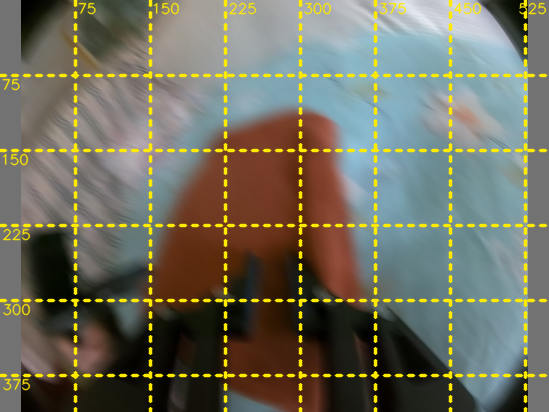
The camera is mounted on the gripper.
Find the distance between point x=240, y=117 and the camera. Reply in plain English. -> About 13 in.
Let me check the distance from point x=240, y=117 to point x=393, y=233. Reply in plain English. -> It comes to 12 in.
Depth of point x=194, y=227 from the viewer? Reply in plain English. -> Point x=194, y=227 sits about 7 in away.
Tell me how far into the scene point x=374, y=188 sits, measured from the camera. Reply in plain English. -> Close to 6 in.
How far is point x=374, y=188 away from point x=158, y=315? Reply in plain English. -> 7 in
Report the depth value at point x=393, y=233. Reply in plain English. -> 5 in from the camera.
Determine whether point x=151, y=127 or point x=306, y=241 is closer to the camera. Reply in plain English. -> Point x=306, y=241 is nearer the lens.
